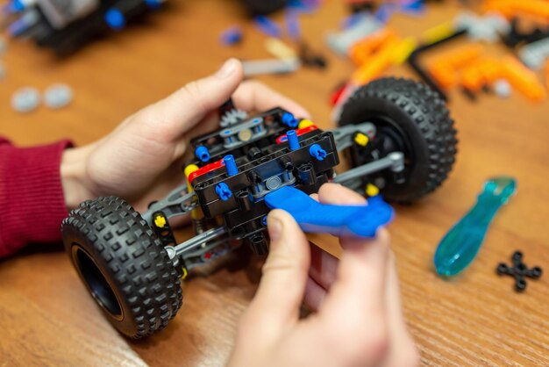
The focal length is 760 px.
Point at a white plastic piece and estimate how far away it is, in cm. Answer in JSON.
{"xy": [270, 66], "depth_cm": 56.1}
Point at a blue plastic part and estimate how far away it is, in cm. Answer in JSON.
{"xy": [331, 213], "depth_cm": 32.6}
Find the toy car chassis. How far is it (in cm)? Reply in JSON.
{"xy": [251, 187], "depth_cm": 36.8}
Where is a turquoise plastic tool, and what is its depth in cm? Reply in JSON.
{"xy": [472, 227], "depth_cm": 43.0}
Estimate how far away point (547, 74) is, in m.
0.522
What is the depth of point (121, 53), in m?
0.598
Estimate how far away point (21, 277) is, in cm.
44.0
